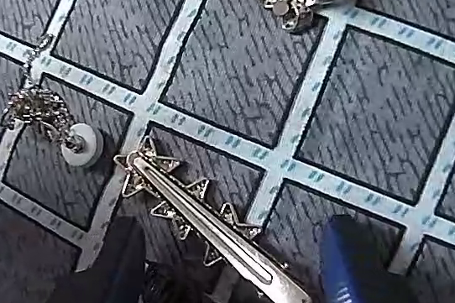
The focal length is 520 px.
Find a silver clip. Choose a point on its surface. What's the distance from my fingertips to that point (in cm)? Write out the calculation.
Where the fingertips would meet: pixel (234, 245), depth ≈ 12.9 cm
Silver clip: pixel (148, 167), depth ≈ 14.1 cm
Forward = object depth - fingertip depth = 14.1 - 12.9 = 1.2 cm
Right of the fingertips ≈ -2.4 cm
Down from the fingertips ≈ -1.9 cm
Total distance = sqrt(forward^2 + right^2 + down^2) = sqrt(1.2^2 + (-2.4)^2 + (-1.9)^2) = 3.3 cm
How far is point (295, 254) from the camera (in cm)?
12.9
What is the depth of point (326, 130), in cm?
13.2
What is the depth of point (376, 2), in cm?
13.3
